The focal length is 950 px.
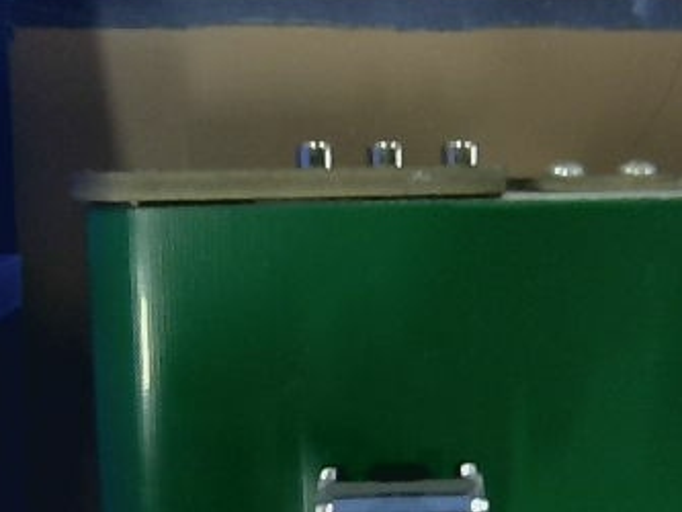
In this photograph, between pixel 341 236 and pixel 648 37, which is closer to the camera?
pixel 341 236

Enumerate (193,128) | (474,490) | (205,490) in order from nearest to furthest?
(474,490)
(205,490)
(193,128)

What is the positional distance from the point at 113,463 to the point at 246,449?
0.086 ft

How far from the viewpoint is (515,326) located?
18.3cm

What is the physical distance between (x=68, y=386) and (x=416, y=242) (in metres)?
0.113

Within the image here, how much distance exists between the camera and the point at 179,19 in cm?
24.0

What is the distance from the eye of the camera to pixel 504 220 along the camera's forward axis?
181mm

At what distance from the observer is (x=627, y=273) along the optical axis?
18.5 centimetres

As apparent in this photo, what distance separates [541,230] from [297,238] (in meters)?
0.046

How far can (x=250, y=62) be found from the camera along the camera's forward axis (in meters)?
0.243

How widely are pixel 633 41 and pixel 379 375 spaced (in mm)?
128

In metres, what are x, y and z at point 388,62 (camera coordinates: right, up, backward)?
(0.012, 0.050, -0.247)

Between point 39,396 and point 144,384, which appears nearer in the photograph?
point 144,384

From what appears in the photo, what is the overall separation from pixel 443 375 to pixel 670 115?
0.117 m

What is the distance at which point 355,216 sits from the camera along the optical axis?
17.8 centimetres

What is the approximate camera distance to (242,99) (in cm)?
24.4

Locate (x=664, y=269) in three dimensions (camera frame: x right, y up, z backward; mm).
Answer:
(63, -3, -186)

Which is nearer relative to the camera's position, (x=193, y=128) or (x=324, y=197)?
(x=324, y=197)

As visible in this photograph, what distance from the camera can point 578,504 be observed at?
0.188 meters

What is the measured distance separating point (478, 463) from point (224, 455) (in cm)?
5.0

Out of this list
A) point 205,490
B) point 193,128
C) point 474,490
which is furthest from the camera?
point 193,128

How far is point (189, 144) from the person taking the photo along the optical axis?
243mm

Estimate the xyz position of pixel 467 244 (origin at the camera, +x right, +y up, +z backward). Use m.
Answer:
(0.024, 0.002, -0.181)
